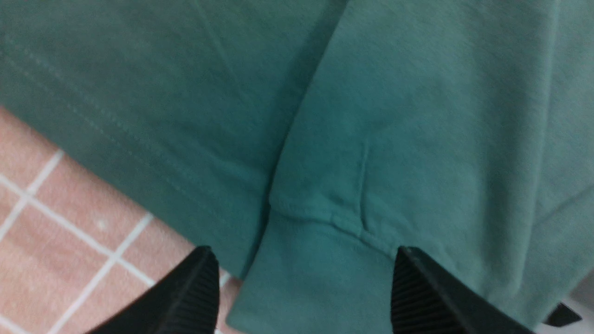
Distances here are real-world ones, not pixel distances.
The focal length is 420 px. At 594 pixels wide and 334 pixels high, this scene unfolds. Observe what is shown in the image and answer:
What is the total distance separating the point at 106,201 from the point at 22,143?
47mm

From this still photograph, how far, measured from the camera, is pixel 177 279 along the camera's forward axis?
0.306 ft

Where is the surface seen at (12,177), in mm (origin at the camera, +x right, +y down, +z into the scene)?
(-141, 3, 207)

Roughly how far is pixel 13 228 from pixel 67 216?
28mm

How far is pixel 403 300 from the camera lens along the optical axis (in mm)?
110

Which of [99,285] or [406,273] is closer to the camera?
[406,273]

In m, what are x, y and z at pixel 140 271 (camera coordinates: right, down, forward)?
(-0.084, 0.053, 0.225)

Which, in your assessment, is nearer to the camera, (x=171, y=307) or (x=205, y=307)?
(x=171, y=307)

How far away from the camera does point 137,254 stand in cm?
22.2

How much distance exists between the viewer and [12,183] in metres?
0.208

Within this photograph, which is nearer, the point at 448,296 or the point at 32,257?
the point at 448,296

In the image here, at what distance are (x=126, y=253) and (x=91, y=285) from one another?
0.090 ft

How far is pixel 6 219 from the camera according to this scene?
0.698ft

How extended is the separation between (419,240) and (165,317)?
0.506 ft

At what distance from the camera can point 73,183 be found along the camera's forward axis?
0.209 m

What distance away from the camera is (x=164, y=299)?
0.085 meters

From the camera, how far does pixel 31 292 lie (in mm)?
224
